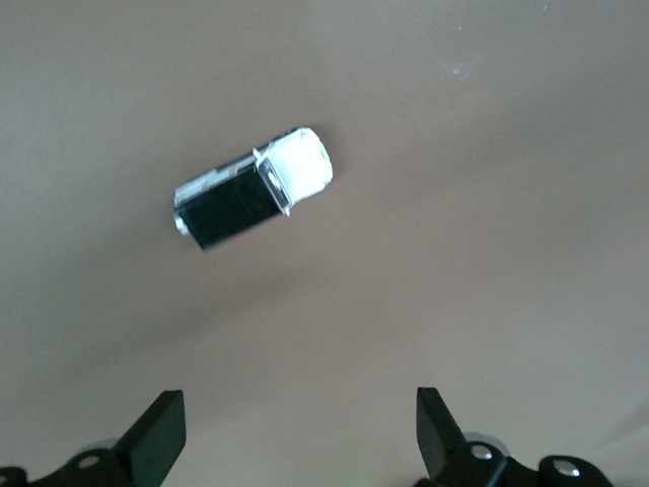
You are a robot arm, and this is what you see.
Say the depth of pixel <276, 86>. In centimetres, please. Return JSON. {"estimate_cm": 31.4}
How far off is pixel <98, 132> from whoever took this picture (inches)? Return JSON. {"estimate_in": 12.2}
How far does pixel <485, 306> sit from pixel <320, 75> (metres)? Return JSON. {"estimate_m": 0.291}
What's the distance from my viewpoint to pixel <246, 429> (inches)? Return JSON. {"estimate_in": 18.0}
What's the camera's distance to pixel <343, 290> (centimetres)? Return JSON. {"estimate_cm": 39.7}
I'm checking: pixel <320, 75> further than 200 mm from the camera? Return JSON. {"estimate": true}
